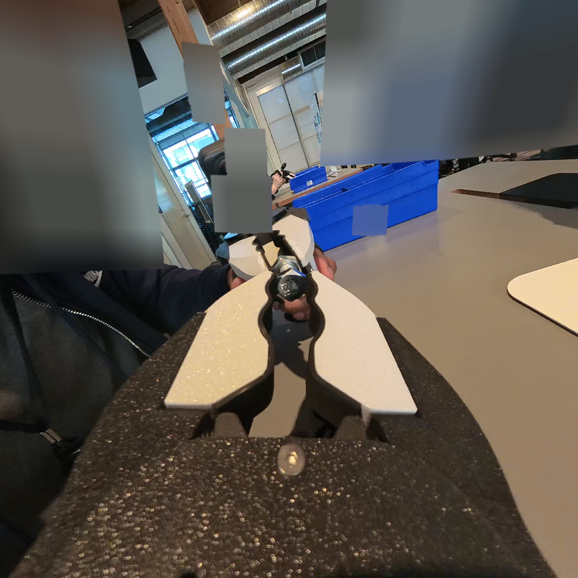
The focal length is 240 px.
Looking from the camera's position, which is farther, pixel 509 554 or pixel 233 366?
pixel 233 366

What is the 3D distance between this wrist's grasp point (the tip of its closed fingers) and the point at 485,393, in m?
0.158

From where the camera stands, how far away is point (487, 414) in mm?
155

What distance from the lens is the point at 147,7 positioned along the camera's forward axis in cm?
308.0

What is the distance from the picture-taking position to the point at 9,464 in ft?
0.603

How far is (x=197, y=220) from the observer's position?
4.363 metres

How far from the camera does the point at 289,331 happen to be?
1.041ft

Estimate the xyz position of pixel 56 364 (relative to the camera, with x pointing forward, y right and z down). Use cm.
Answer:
(23.1, -22.2, 7.2)

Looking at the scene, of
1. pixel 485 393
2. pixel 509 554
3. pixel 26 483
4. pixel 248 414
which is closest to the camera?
pixel 509 554

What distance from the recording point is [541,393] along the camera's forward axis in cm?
15.5

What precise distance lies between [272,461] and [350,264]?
15.67 inches

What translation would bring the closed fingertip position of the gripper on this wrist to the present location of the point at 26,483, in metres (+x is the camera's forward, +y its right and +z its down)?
(0.045, -0.206, 0.161)

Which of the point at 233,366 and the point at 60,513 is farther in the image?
the point at 233,366

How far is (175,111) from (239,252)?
5.436m

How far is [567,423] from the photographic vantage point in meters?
0.138

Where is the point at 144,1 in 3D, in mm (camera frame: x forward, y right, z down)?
(3030, -1811, -3591)

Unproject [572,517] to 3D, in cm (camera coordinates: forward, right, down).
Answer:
(10.9, 12.8, 10.3)

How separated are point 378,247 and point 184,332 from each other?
1.363ft

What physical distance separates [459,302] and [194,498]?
0.929 feet

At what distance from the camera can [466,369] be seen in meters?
0.187

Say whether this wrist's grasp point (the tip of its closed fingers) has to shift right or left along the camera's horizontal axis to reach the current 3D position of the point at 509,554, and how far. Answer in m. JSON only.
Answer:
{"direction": "right", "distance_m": 0.036}

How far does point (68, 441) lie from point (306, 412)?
21.9 cm

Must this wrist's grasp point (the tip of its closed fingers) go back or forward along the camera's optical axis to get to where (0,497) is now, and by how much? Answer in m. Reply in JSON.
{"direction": "forward", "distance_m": 0.031}

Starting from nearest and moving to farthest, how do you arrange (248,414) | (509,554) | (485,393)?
1. (509,554)
2. (248,414)
3. (485,393)

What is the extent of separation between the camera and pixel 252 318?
9.3 centimetres

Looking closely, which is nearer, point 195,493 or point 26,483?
point 195,493

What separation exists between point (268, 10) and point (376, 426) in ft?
16.714
